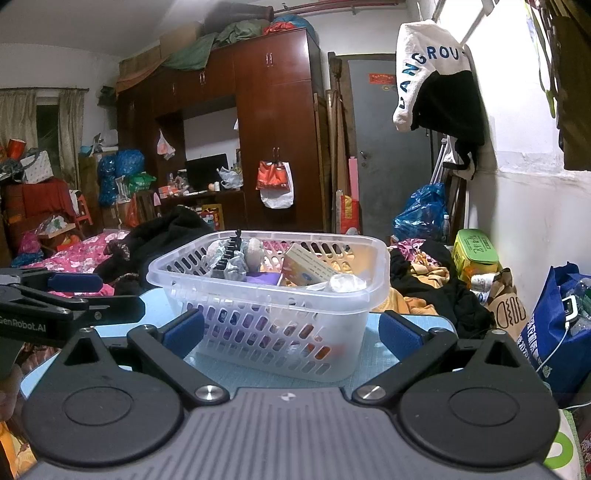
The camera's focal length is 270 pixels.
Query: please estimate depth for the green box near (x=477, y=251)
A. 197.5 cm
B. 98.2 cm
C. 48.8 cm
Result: B. 98.2 cm
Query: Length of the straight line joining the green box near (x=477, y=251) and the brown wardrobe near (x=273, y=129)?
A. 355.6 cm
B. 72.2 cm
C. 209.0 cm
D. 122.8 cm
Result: C. 209.0 cm
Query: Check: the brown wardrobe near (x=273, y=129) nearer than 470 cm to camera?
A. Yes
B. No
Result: A. Yes
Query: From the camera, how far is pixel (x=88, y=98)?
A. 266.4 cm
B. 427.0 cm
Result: A. 266.4 cm
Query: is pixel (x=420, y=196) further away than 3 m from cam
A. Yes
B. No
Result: B. No
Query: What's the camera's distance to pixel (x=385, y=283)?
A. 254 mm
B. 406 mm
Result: A. 254 mm
